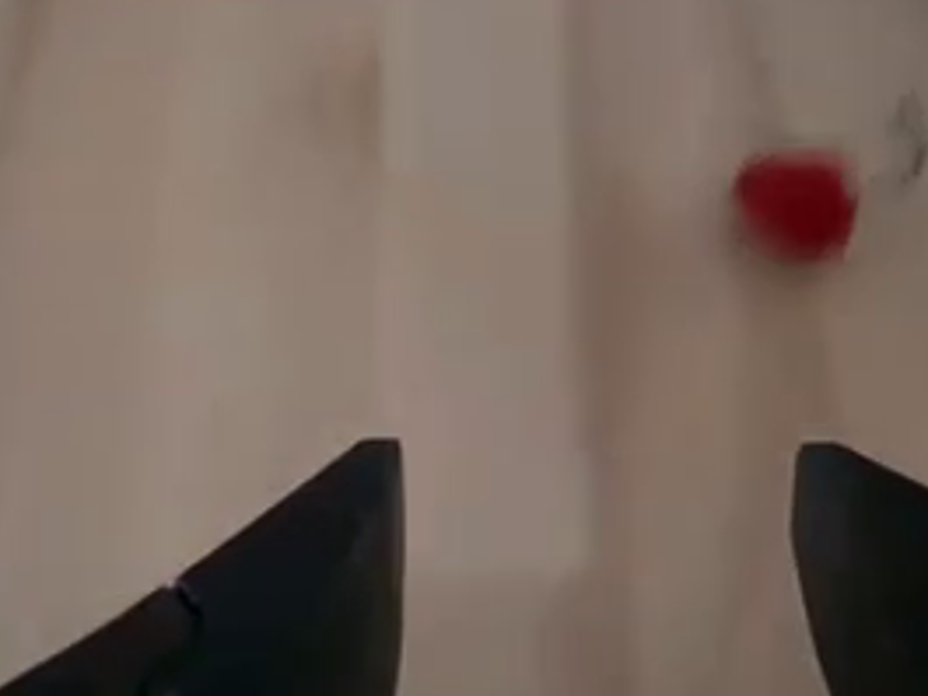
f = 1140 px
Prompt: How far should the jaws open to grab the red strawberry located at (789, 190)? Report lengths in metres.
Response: 0.024 m

